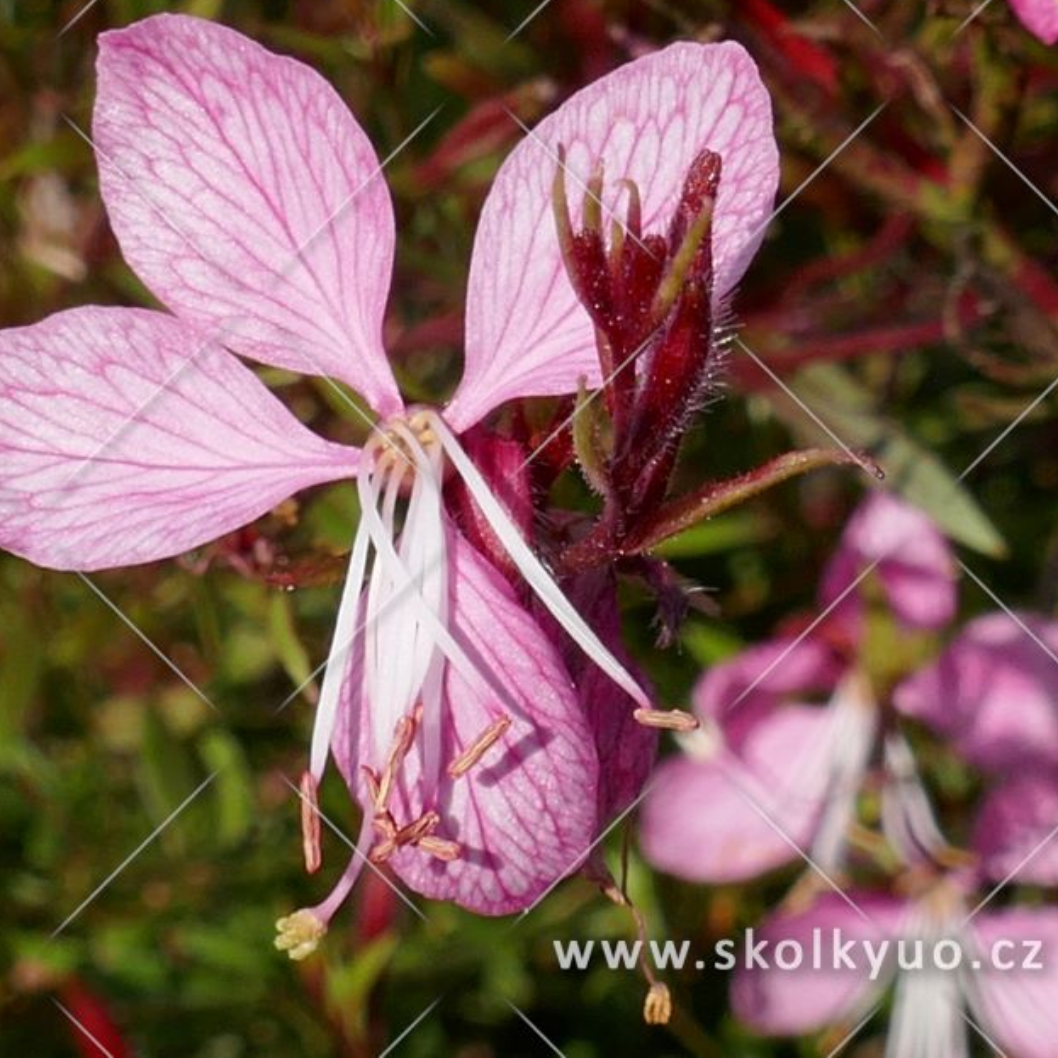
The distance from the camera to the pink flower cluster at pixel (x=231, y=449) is 9.8 cm.
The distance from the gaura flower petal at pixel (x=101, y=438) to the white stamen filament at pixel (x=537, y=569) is 1.6 cm.
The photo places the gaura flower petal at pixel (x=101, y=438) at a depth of 9.7 cm.
